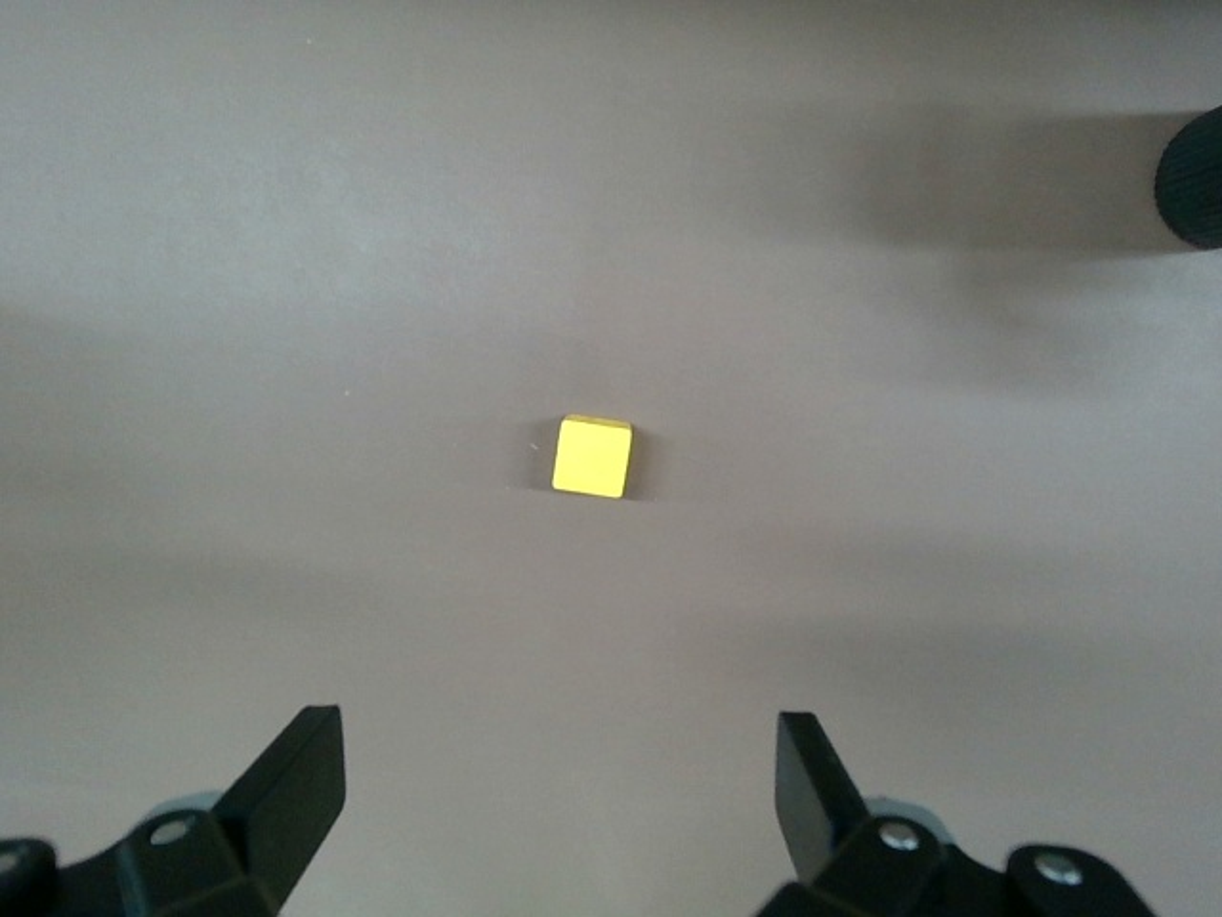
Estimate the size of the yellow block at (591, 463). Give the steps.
Physical size ≈ 5.4 cm
Opposite edges: (587, 494), (598, 418)
Apparent size = √((598 - 587)² + (494 - 418)²) = 77 px
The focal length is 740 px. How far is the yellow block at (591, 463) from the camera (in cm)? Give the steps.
Depth = focal length · physical size / apparent size = 740 · 5.4 / 77 = 51.9 cm
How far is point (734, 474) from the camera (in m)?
0.566
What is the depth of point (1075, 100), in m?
0.518
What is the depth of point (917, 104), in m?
0.521
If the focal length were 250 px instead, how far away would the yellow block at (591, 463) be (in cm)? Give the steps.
Depth = focal length · physical size / apparent size = 250 · 5.4 / 77 = 17.5 cm
